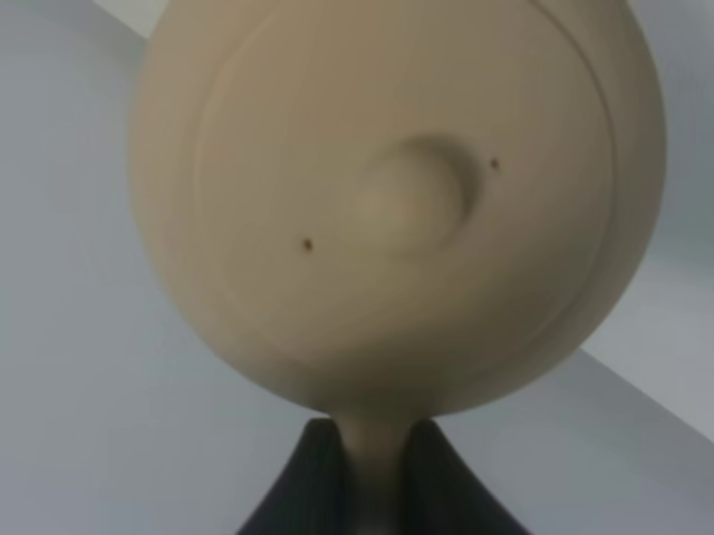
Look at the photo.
**Question:** Does the point at 229,514 fall at a range of less than 90 cm from the camera? (yes/no)
**Answer:** yes

**Question:** Need depth of the point at 144,297 from the camera. Report lengths in centimetres.
**Answer:** Depth: 37.8 cm.

**Question:** Find the distance between the point at 61,191 and the point at 184,339. Report lengths in centimetres.
**Answer:** It's about 10.7 cm.

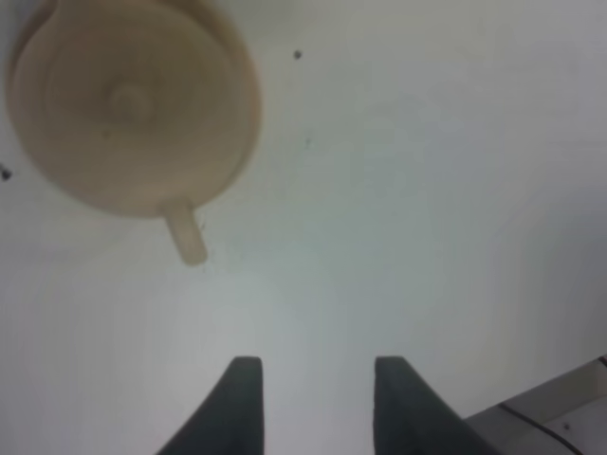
**Question:** Does the point at 369,191 fall at a range of less than 50 cm from the camera? (yes/no)
**Answer:** yes

**Question:** Need depth of the teapot near 133,105 from the camera. Report lengths in centimetres.
**Answer:** Depth: 27.1 cm.

**Question:** Find the distance between the teapot near 133,105 and the point at 73,439. Report lengths in centimetres.
**Answer:** It's about 18.1 cm.

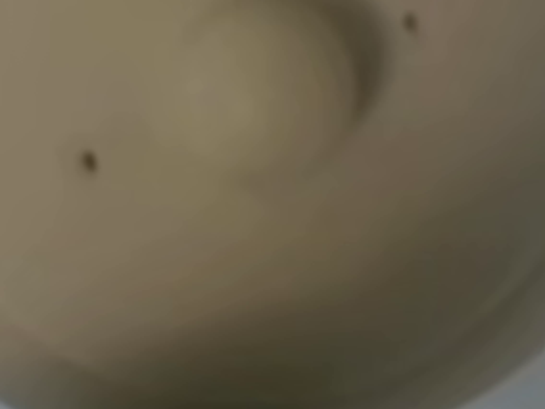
**Question:** Does the point at 298,237 fall at a range of less than 5 cm from the camera? (yes/no)
**Answer:** no

**Question:** Need depth of the point at 70,18 from the camera. Report lengths in centimetres.
**Answer:** Depth: 9.6 cm.

**Question:** Find the distance between the point at 70,18 and the point at 298,237. Report lengths in centimetres.
**Answer:** It's about 2.7 cm.

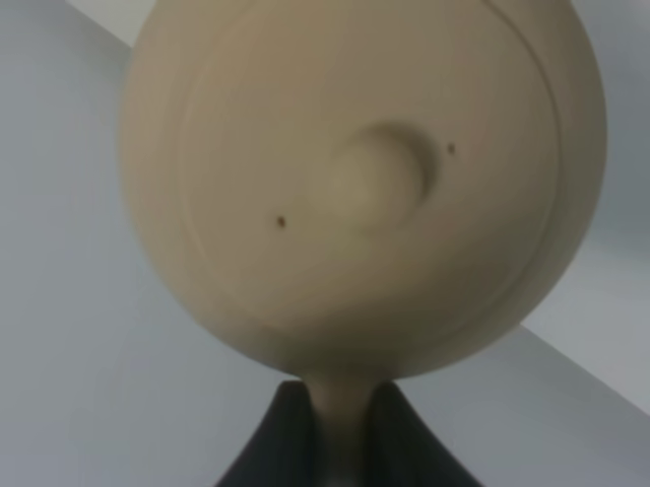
**Question:** Does the point at 130,425 fall at a range of less than 80 cm from the camera? (yes/no)
**Answer:** yes

**Question:** Need depth of the lidded teapot near 366,183 from the camera. Report lengths in centimetres.
**Answer:** Depth: 9.4 cm.

**Question:** Find the distance between the point at 130,425 and the lidded teapot near 366,183. Report lengths in centimetres.
**Answer:** It's about 31.9 cm.

